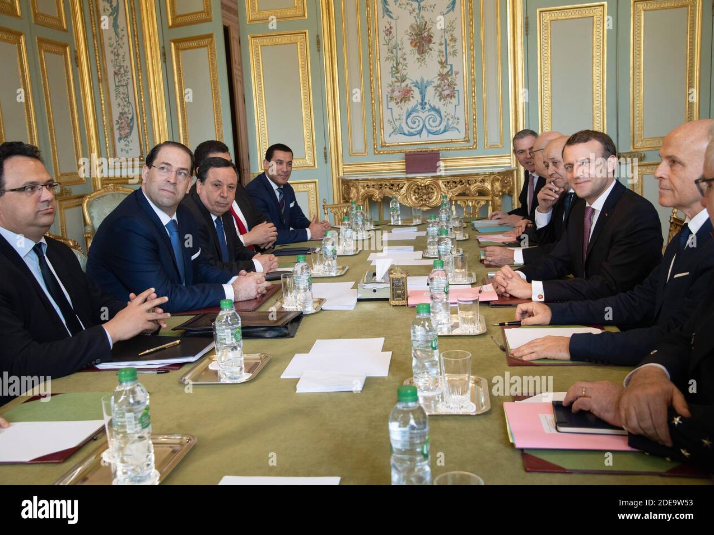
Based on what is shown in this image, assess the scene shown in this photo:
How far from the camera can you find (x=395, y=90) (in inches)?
255

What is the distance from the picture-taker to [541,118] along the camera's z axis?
6187mm

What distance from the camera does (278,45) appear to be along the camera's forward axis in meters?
6.54

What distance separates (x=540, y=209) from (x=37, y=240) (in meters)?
2.86

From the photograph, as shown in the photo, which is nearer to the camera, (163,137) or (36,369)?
(36,369)

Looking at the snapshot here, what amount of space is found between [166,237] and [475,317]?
1.44 meters

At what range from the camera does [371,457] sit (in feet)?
3.88

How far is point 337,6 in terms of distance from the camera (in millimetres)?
6395

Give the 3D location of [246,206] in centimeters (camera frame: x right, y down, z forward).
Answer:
(-79, -43, 450)

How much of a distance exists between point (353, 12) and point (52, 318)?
17.1 ft

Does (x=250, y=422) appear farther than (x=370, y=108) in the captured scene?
No

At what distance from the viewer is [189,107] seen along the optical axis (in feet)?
21.2

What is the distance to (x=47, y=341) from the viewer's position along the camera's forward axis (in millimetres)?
2014

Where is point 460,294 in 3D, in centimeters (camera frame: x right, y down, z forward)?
(35, 9, 216)

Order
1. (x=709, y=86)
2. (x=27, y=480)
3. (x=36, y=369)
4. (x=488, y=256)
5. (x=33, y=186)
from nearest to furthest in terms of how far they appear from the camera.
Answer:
(x=27, y=480) → (x=36, y=369) → (x=33, y=186) → (x=488, y=256) → (x=709, y=86)

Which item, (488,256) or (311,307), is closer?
(311,307)

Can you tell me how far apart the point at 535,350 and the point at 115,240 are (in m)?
1.76

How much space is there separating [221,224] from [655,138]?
14.6 ft

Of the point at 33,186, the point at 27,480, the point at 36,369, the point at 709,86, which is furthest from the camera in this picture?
the point at 709,86

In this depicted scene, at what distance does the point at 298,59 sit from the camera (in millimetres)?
6535

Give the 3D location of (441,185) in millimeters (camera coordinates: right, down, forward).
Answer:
(840, -820, 6320)

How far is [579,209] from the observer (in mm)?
3107

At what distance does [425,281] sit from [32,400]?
1555 millimetres
